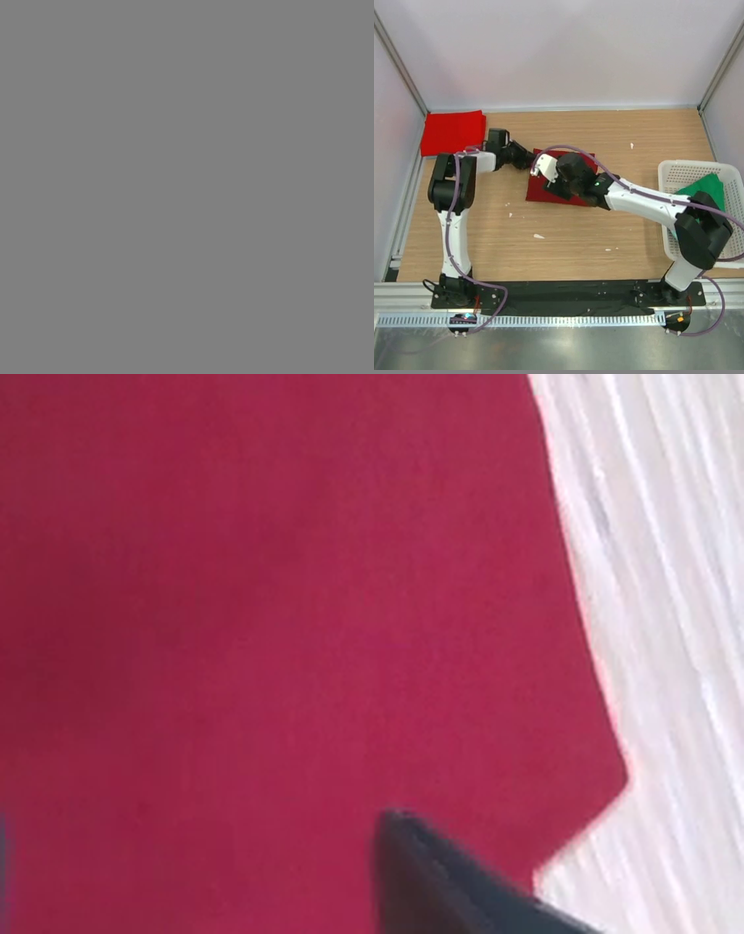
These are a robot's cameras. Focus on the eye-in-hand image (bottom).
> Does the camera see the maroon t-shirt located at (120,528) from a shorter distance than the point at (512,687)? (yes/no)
yes
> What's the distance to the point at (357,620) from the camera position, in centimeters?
28.8 cm
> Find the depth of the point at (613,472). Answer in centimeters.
36.0 cm
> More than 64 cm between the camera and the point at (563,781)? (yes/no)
no
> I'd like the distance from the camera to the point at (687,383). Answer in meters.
0.378 m
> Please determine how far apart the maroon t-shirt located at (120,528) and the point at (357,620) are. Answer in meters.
0.074 m
